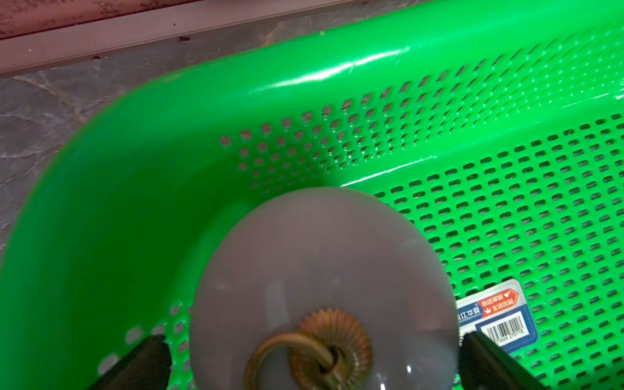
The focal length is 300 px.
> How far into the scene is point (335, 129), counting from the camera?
119 millimetres
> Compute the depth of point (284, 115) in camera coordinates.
98 millimetres
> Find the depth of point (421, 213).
181 millimetres
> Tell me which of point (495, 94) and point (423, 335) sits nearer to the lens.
point (423, 335)
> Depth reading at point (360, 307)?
82 millimetres
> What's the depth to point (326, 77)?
91 millimetres
